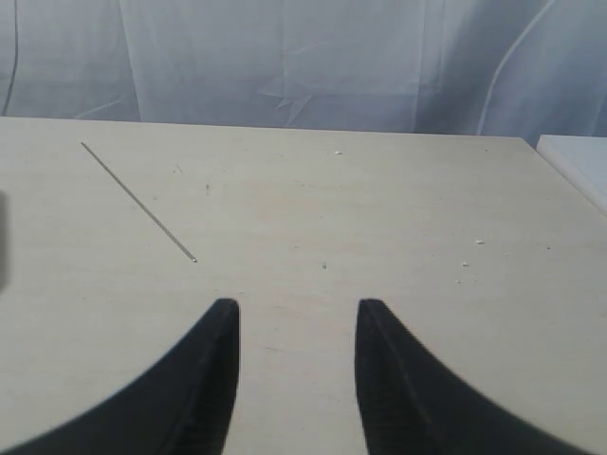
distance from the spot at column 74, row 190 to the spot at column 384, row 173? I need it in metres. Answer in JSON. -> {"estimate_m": 0.353}
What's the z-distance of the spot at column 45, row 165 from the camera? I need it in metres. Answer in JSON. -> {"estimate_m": 0.543}
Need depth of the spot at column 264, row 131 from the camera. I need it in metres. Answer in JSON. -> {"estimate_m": 0.663}
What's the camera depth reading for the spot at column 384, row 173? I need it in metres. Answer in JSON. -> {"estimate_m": 0.576}
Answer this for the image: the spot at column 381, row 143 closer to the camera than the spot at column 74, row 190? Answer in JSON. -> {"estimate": false}
